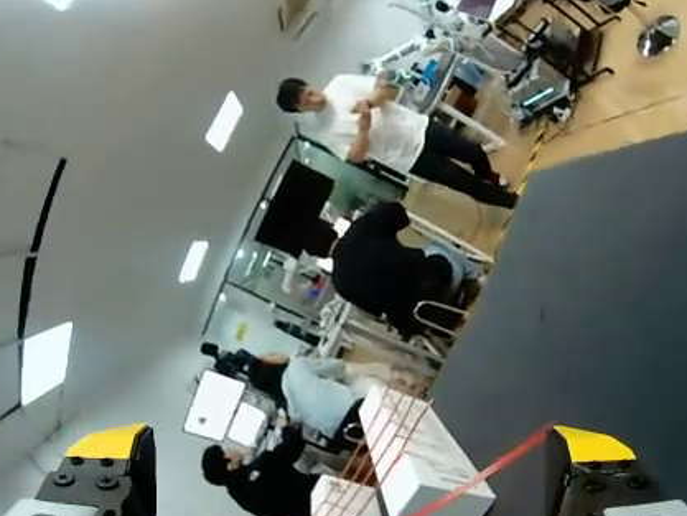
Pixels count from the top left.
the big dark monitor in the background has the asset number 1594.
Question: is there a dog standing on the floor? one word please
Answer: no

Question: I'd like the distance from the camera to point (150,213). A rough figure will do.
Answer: 2.9 m

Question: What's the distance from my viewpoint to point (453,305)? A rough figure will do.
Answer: 1.5 m

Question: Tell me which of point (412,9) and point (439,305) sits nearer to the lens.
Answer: point (439,305)

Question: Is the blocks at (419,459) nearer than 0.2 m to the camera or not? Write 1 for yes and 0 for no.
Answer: 0

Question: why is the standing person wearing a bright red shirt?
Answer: the standing person's shirt is actually white, not red.

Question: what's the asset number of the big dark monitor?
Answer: the big dark monitor's asset number is 1594.

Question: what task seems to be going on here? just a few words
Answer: people working in a lab or office

